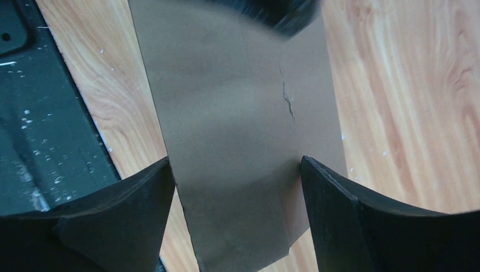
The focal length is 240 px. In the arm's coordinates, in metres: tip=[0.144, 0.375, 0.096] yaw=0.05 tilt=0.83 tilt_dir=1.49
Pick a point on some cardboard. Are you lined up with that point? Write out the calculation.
Cardboard: at (240, 80)
Going straight down, the gripper lands at: (227, 164)
Gap right in the picture: about 0.005 m
Gap up in the picture: about 0.048 m
Picture right, in the arm's axes = (cos(yaw), sin(yaw)) = (cos(0.05), sin(0.05)) = (0.999, 0.050)
Picture up, in the arm's axes = (-sin(yaw), cos(yaw)) = (-0.050, 0.999)
Move = gap right * picture right + gap up * picture up = 0.005 * (0.999, 0.050) + 0.048 * (-0.050, 0.999) = (0.003, 0.048) m
New position = tip + move = (0.144, 0.375) + (0.003, 0.048) = (0.147, 0.423) m
Length of the move = sqrt(0.003^2 + 0.048^2) = 0.048 m
Lined up (within 0.02 m)? 0.048 >= 0.02, so no
